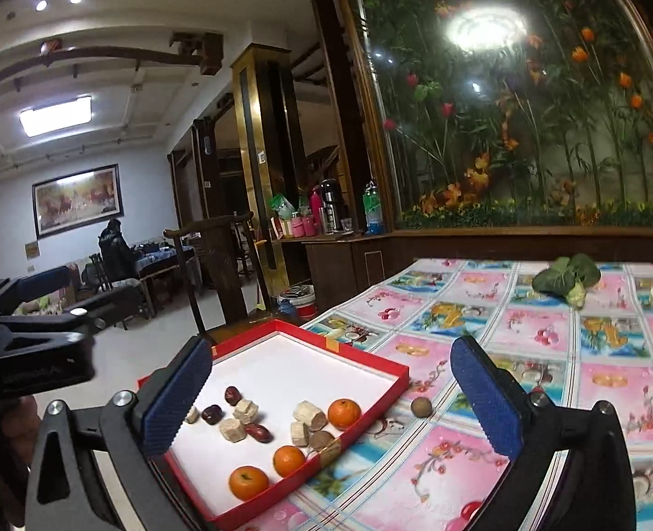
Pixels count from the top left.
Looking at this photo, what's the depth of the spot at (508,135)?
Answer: roughly 103.9 cm
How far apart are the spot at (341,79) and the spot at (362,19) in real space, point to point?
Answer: roughly 48.1 cm
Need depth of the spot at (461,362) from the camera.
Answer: roughly 9.6 cm
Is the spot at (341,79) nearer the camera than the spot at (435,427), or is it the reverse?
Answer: the spot at (435,427)
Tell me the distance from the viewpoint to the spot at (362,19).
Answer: roughly 132.0 cm
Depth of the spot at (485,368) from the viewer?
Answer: roughly 7.9 cm
